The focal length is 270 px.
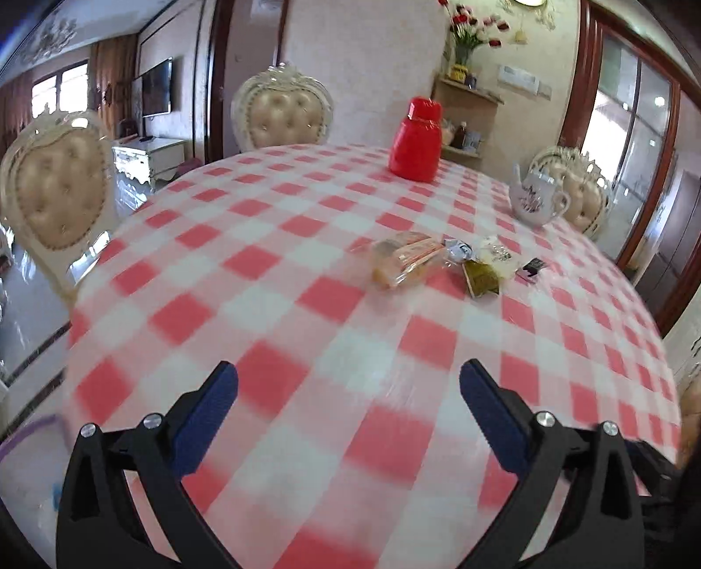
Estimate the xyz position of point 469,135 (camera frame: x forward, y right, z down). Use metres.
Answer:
(1.210, 0.644, -0.812)

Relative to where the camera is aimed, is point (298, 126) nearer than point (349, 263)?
No

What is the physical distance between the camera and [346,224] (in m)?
0.426

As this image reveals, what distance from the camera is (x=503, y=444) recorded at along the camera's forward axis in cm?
6.9

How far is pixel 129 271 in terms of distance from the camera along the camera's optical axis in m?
0.268

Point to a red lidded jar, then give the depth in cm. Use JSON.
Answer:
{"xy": [415, 142], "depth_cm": 61.7}

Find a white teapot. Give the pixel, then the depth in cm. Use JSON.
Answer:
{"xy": [538, 196], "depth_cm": 55.4}

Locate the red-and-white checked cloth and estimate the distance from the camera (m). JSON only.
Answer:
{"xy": [307, 306], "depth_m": 0.274}

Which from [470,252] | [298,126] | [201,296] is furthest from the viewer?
[298,126]

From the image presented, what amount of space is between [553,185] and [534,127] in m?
0.987

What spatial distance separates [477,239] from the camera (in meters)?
0.472

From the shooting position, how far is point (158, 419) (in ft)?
0.202

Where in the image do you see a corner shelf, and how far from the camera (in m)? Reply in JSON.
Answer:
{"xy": [467, 95], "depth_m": 1.135}

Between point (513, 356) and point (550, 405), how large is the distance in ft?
0.247

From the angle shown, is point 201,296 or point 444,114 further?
point 444,114

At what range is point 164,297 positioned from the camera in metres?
0.247

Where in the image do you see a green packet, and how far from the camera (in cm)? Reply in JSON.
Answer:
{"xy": [481, 276], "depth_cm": 32.1}

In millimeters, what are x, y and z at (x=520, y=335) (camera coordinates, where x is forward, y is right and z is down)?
(286, 211, 62)

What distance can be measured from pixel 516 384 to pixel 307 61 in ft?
6.025

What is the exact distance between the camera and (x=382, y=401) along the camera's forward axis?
0.204 m

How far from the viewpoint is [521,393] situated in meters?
0.220

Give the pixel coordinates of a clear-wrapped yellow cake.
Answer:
(406, 260)

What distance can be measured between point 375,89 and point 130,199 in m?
2.717
